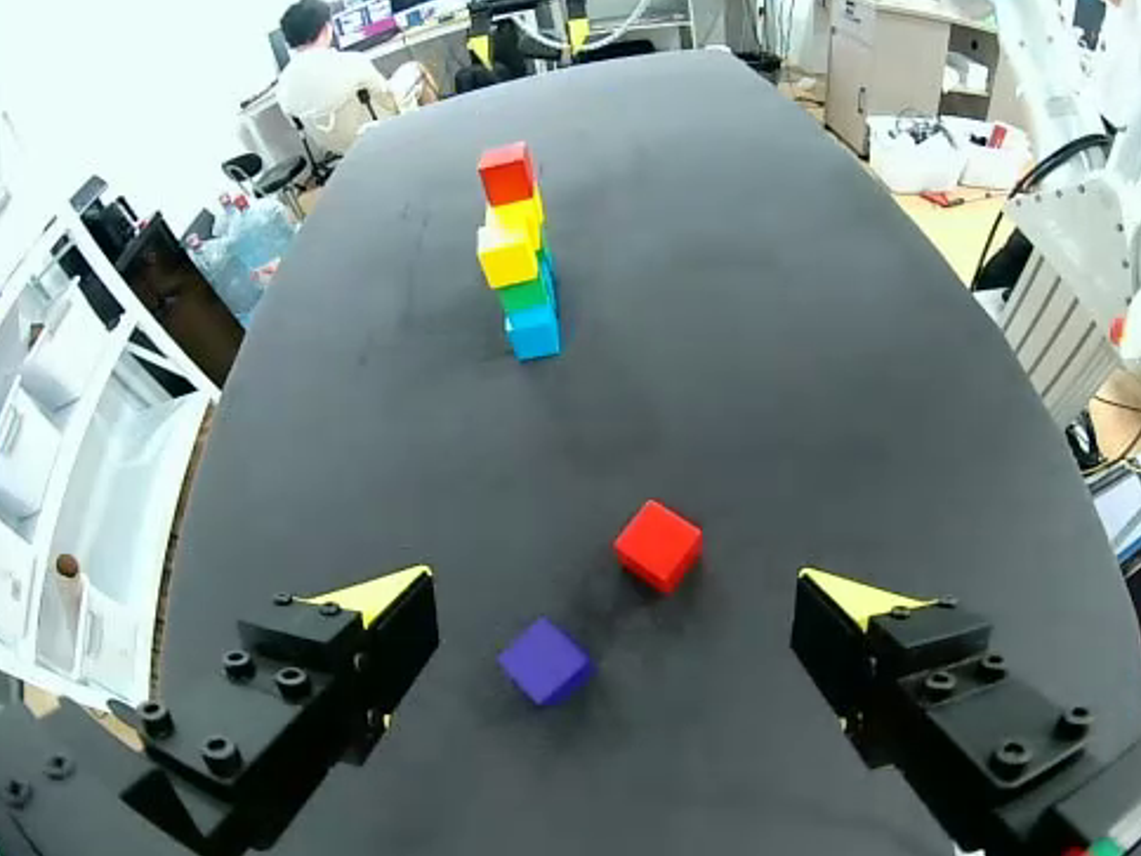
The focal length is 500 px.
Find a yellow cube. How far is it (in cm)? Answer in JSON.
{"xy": [508, 255], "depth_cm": 28.4}
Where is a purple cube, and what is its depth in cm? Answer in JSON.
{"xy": [545, 661], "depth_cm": 19.6}
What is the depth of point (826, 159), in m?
0.459
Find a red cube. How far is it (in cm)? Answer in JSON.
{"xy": [661, 543], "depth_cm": 22.5}
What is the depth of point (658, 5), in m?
2.249
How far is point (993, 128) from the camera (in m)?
1.541
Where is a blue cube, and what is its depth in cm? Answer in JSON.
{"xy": [529, 326], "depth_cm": 31.9}
